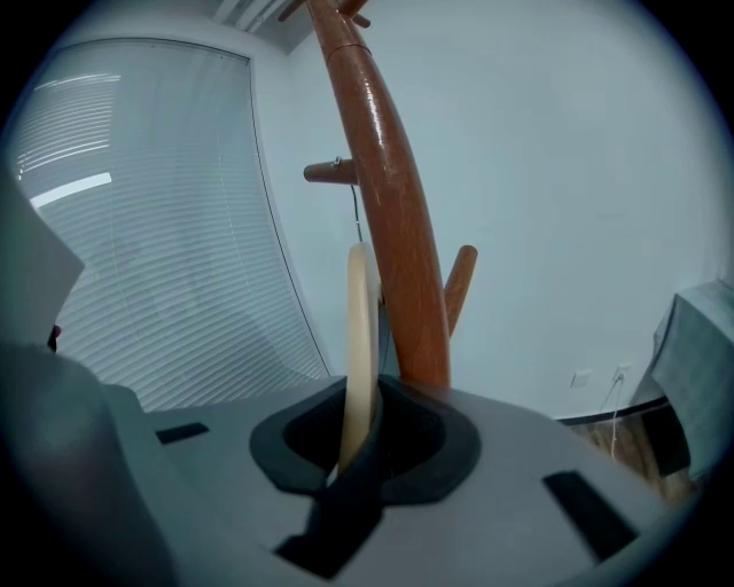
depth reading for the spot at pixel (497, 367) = 21.9 inches
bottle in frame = N
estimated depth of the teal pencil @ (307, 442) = not found
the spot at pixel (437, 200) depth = 19.6 inches
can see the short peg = Y
